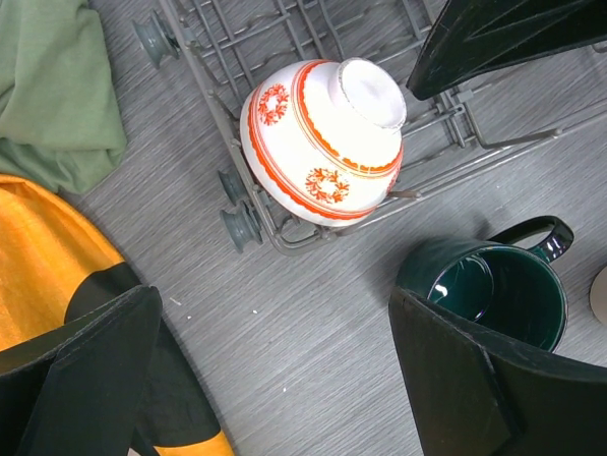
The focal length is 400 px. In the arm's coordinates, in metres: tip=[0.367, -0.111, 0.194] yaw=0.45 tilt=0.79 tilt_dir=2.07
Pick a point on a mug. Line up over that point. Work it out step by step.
Mug: pixel (501, 285)
Spot straight below the gripper: (288, 250)
Gap right in the picture ≈ 0.163 m
Gap up in the picture ≈ -0.024 m
Picture right, in the arm's axes = (cos(yaw), sin(yaw)) = (cos(0.45), sin(0.45)) = (0.900, 0.435)
Picture up, in the arm's axes = (-sin(yaw), cos(yaw)) = (-0.435, 0.900)
Move = gap right × picture right + gap up × picture up = 0.163 × (0.900, 0.435) + (-0.024) × (-0.435, 0.900) = (0.157, 0.049) m
New position = tip + move = (0.367, -0.111) + (0.157, 0.049) = (0.524, -0.062) m
Distance to move = √(0.157² + 0.049²) = 0.164 m
Lined up already (within 0.02 m)? 0.164 ≥ 0.02, so no
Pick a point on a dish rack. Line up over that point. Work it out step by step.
Dish rack: pixel (228, 63)
Spot straight below the gripper: (288, 250)
Gap right in the picture ≈ -0.046 m
Gap up in the picture ≈ 0.147 m
Picture right, in the arm's axes = (cos(yaw), sin(yaw)) = (cos(0.45), sin(0.45)) = (0.900, 0.435)
Picture up, in the arm's axes = (-sin(yaw), cos(yaw)) = (-0.435, 0.900)
Move = gap right × picture right + gap up × picture up = -0.046 × (0.900, 0.435) + 0.147 × (-0.435, 0.900) = (-0.105, 0.112) m
New position = tip + move = (0.367, -0.111) + (-0.105, 0.112) = (0.262, 0.001) m
Distance to move = √((-0.105)² + 0.112²) = 0.154 m
Lined up already (within 0.02 m)? 0.154 ≥ 0.02, so no
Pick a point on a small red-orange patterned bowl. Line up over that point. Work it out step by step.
Small red-orange patterned bowl: pixel (320, 124)
Spot straight below the gripper: (288, 250)
Gap right in the picture ≈ 0.021 m
Gap up in the picture ≈ 0.079 m
Picture right, in the arm's axes = (cos(yaw), sin(yaw)) = (cos(0.45), sin(0.45)) = (0.900, 0.435)
Picture up, in the arm's axes = (-sin(yaw), cos(yaw)) = (-0.435, 0.900)
Move = gap right × picture right + gap up × picture up = 0.021 × (0.900, 0.435) + 0.079 × (-0.435, 0.900) = (-0.015, 0.080) m
New position = tip + move = (0.367, -0.111) + (-0.015, 0.080) = (0.352, -0.031) m
Distance to move = √((-0.015)² + 0.080²) = 0.081 m
Lined up already (within 0.02 m)? 0.081 ≥ 0.02, so no
